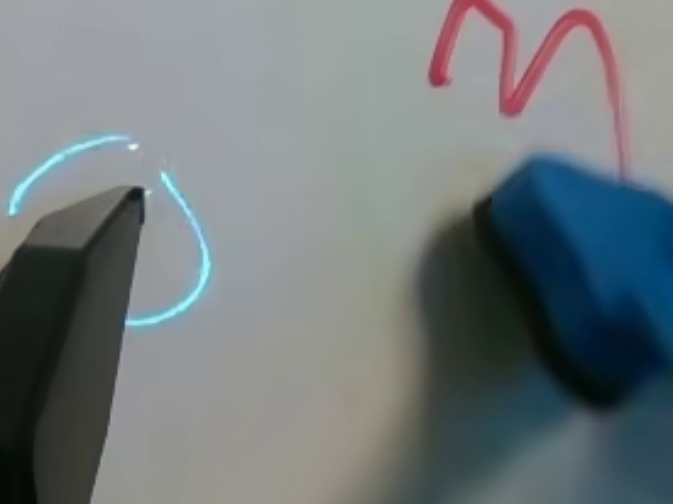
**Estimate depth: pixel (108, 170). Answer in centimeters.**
About 14.9 cm

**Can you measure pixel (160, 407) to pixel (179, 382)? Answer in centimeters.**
About 0.5 cm

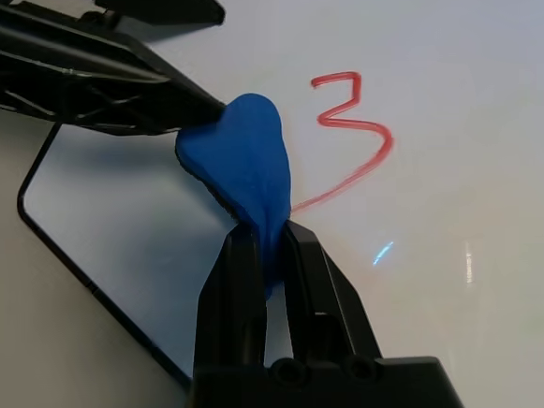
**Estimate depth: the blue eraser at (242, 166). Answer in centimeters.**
About 12.8 cm

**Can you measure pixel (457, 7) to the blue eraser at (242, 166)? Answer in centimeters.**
About 13.6 cm

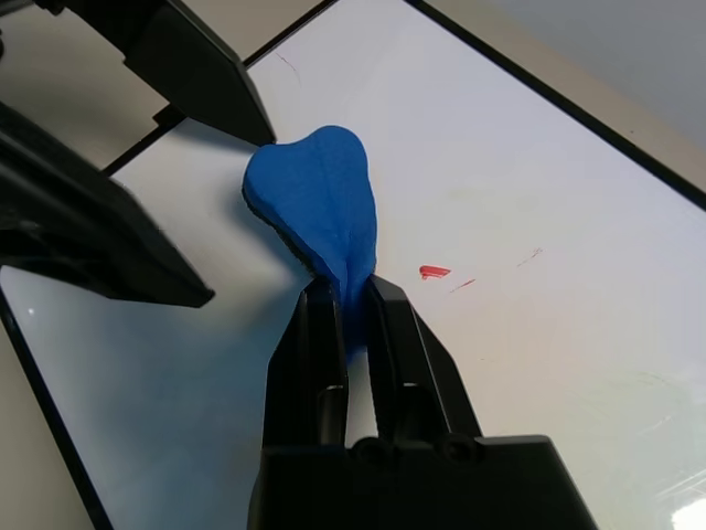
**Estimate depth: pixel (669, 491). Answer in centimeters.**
About 14.6 cm

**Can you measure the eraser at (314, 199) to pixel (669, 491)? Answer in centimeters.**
About 15.6 cm

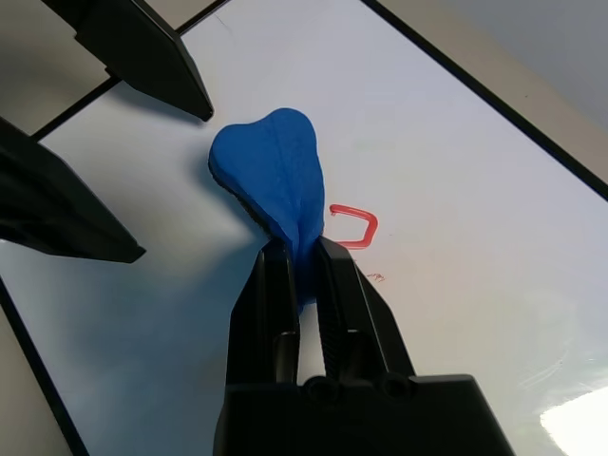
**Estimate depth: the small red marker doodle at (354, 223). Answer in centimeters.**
About 18.1 cm

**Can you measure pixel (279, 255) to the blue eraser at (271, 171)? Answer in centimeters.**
About 3.7 cm

